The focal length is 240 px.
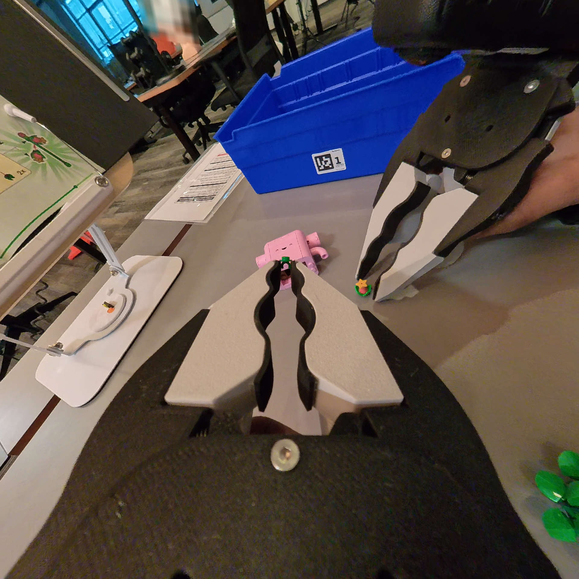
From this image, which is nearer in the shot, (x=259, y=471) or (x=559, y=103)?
(x=259, y=471)

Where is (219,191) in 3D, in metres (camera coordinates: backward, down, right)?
(-0.466, -0.188, -0.134)

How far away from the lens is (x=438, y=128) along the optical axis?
0.529 feet

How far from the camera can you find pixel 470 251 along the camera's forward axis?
21.3 cm

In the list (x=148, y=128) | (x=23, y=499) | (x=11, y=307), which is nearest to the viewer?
(x=11, y=307)

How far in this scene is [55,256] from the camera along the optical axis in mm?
236

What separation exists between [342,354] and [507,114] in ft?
0.526

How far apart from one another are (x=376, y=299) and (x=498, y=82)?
15.1cm

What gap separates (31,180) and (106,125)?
11.0cm

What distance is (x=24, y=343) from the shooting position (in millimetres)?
266

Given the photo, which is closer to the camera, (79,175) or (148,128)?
(79,175)

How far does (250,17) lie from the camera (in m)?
1.572

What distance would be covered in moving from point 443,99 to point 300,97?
1.193 feet

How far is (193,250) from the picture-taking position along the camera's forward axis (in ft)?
1.259

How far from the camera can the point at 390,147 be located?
11.17 inches

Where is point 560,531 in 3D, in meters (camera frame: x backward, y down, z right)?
(-0.103, 0.103, 0.115)

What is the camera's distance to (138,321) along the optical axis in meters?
0.328
